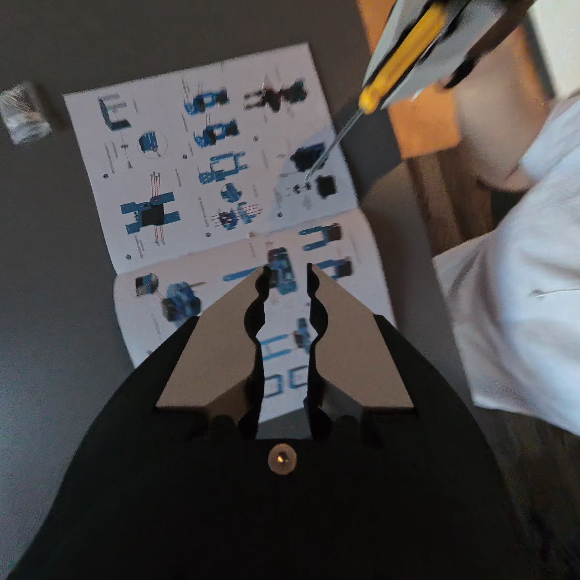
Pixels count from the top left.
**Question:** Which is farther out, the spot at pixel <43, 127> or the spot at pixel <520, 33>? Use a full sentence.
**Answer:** Of the spot at pixel <43, 127> and the spot at pixel <520, 33>, the one farther from the camera is the spot at pixel <520, 33>.

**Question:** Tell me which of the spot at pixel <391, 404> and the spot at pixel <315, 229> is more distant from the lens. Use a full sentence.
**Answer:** As for the spot at pixel <391, 404> and the spot at pixel <315, 229>, the farther away is the spot at pixel <315, 229>.

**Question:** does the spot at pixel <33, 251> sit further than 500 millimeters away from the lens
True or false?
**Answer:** false

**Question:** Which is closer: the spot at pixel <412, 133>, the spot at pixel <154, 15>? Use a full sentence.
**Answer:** Of the spot at pixel <412, 133> and the spot at pixel <154, 15>, the camera is closer to the spot at pixel <154, 15>.

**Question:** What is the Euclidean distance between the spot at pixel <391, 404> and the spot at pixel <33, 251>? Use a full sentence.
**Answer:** The actual distance between the spot at pixel <391, 404> and the spot at pixel <33, 251> is close to 367 millimeters.

